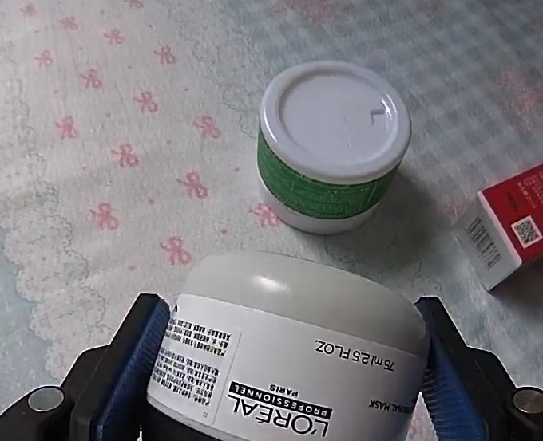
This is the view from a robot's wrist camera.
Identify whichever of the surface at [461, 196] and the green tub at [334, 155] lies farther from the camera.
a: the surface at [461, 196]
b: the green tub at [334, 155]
a
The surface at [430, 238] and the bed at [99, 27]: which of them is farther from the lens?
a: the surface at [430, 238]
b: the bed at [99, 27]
b
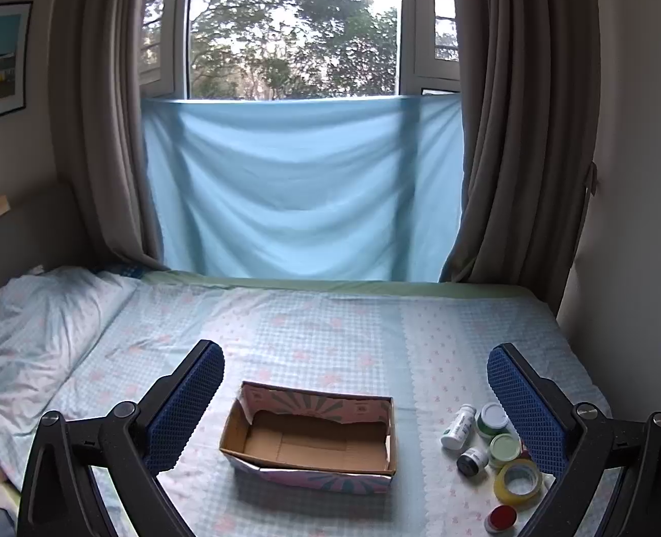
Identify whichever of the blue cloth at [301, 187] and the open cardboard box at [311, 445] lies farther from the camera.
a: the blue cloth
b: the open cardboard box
a
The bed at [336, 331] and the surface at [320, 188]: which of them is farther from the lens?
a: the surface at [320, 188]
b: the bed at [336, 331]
a
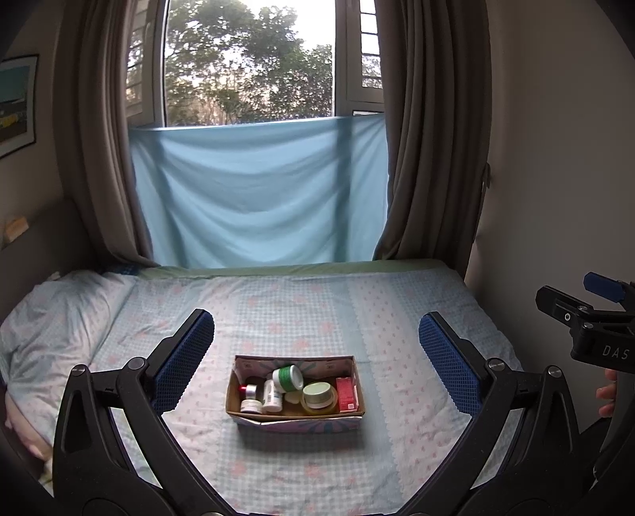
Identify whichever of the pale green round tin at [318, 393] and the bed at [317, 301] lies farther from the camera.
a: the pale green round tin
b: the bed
b
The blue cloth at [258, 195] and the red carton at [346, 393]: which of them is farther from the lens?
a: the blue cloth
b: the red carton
a
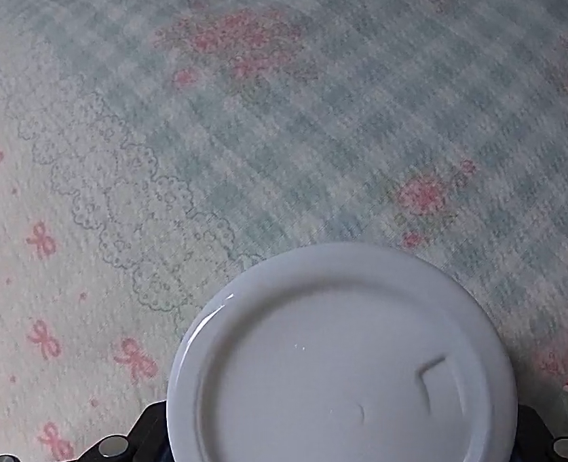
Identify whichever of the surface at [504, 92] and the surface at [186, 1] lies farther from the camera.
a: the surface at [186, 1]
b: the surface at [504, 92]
a
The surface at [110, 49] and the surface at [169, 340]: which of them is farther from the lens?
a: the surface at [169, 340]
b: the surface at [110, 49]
b
